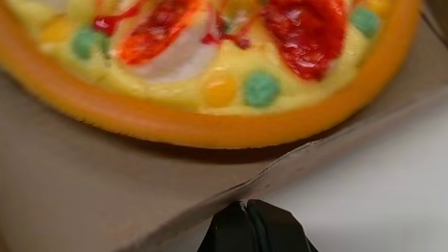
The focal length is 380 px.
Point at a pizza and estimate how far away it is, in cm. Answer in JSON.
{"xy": [253, 31], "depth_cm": 12.2}
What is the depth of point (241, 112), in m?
0.117
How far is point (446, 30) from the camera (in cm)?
15.7
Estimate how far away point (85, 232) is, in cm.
12.1
